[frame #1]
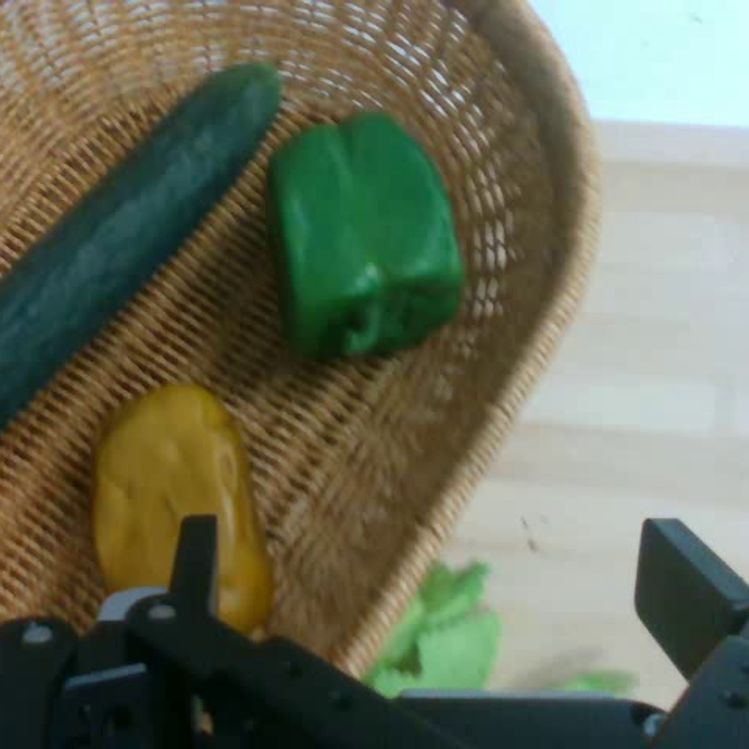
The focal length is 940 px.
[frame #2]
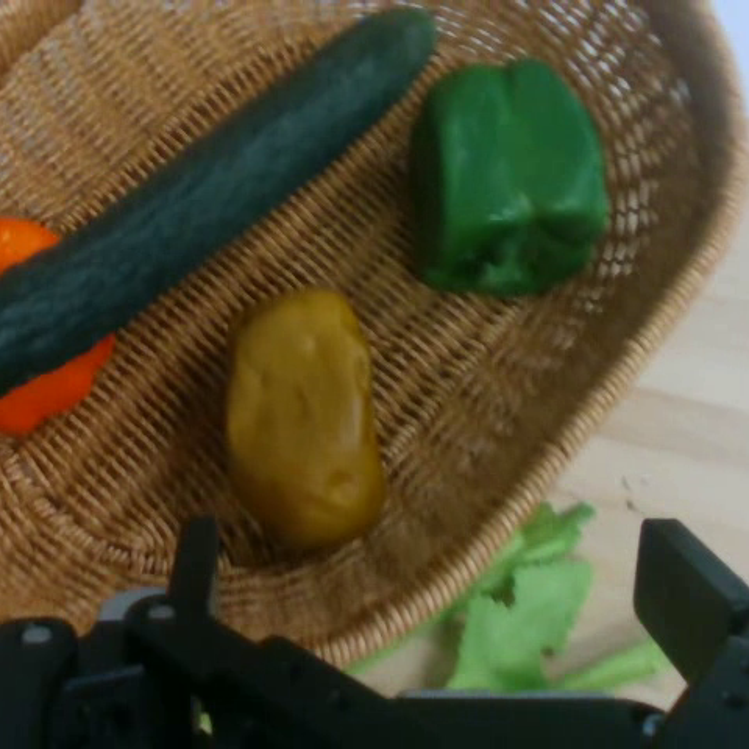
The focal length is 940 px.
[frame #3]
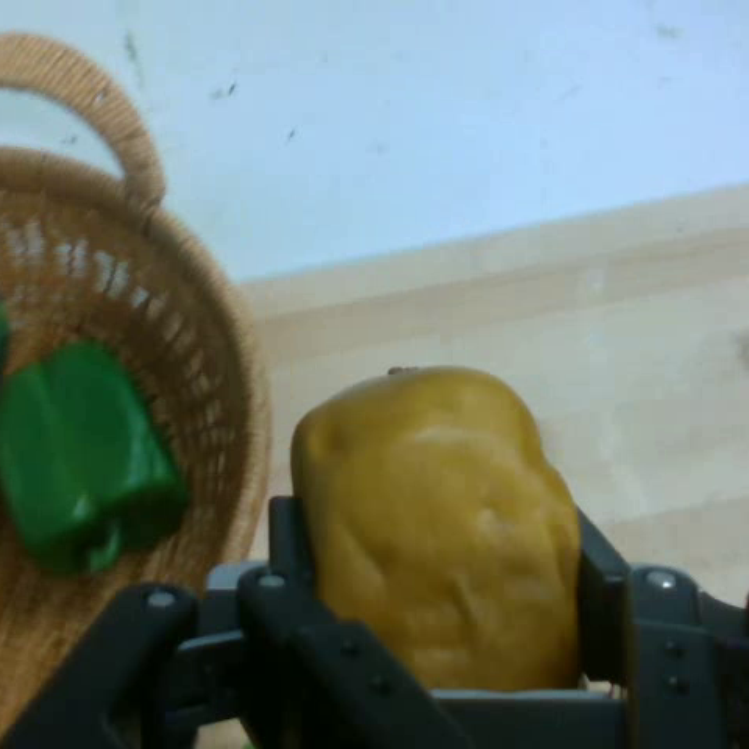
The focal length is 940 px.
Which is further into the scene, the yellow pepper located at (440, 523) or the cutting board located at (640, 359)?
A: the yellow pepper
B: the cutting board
B
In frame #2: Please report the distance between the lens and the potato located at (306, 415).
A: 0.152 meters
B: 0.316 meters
B
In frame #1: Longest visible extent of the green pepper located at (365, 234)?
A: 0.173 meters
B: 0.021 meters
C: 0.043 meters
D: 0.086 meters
D
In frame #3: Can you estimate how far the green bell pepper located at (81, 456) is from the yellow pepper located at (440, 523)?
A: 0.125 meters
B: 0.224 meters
B
